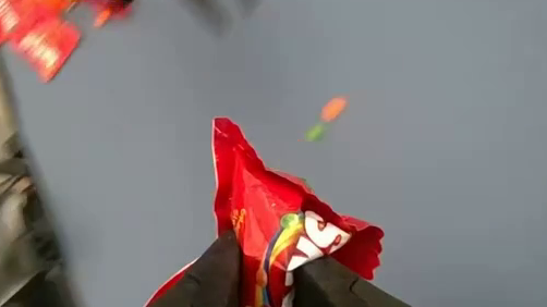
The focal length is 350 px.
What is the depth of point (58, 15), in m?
0.466
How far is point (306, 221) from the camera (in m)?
0.087
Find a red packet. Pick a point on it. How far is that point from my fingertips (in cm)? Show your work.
Where the fingertips would meet: pixel (264, 242), depth ~ 10.9 cm
Red packet: pixel (47, 43), depth ~ 46.4 cm
Forward = object depth - fingertip depth = 46.4 - 10.9 = 35.5 cm
Right of the fingertips ~ -25.4 cm
Down from the fingertips ~ -20.4 cm
Distance = sqrt(forward**2 + right**2 + down**2) = sqrt(35.5**2 + (-25.4)**2 + (-20.4)**2) = 48.2 cm
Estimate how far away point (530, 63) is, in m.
0.314
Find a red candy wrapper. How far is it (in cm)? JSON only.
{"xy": [289, 229], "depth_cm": 8.7}
